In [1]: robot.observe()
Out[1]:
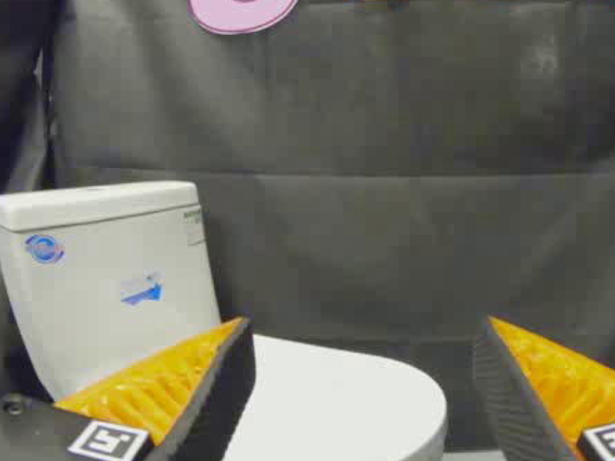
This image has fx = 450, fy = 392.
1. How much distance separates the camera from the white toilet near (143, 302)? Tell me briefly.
That's 0.591 m.
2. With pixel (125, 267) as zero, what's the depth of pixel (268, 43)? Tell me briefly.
Roughly 0.218 m.
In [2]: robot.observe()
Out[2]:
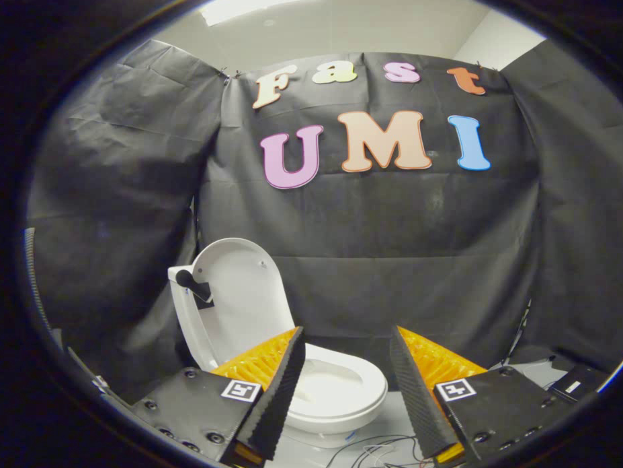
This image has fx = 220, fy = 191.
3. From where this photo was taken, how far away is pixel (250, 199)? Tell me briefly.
Looks like 0.950 m.
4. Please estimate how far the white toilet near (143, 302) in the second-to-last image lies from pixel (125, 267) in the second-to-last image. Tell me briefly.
I get 0.061 m.
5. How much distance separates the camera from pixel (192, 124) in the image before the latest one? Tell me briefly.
Roughly 0.873 m.
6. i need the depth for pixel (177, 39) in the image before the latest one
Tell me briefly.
Somewhere near 0.841 m.
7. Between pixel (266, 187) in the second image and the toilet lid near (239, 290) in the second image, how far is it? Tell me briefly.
It's about 0.541 m.
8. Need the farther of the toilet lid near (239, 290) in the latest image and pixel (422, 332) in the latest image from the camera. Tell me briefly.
Pixel (422, 332) in the latest image, I'd say.
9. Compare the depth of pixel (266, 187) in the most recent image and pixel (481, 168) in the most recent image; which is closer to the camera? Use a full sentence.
Pixel (481, 168) in the most recent image is closer to the camera.
